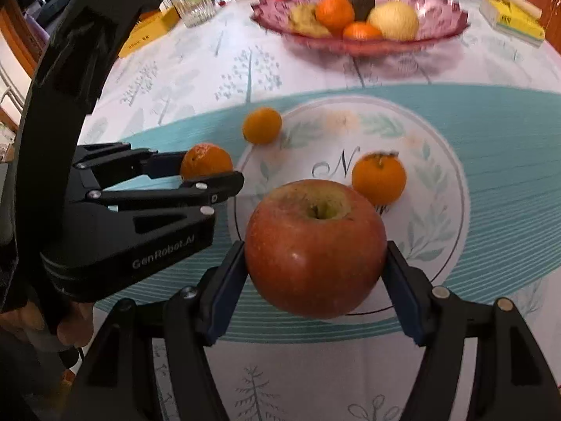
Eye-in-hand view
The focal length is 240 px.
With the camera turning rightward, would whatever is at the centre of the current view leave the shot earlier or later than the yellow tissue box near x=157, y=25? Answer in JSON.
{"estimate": "later"}
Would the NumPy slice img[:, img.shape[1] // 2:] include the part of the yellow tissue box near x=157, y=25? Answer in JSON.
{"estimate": "no"}
